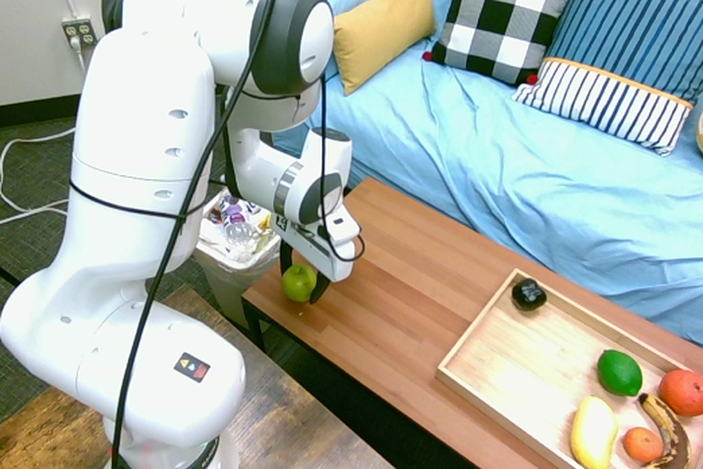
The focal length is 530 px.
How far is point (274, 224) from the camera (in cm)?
106.1
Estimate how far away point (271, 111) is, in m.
0.642
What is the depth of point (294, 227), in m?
1.015
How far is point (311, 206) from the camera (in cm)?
82.0
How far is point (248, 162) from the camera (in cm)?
82.6
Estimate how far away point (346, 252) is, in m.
0.943
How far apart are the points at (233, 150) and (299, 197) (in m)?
0.122
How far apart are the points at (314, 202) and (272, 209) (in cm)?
7.9
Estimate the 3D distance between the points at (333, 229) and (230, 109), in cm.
29.7
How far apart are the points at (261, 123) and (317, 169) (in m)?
0.175
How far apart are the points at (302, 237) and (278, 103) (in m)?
0.418
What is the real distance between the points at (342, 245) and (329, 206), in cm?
11.3
